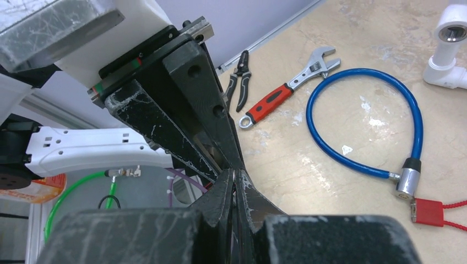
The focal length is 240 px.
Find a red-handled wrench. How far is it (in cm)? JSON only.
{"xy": [318, 68], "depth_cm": 48.7}
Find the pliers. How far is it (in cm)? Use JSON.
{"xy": [240, 71], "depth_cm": 57.5}
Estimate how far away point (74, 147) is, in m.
0.34
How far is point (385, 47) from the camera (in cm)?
46.4
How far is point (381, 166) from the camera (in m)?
0.38
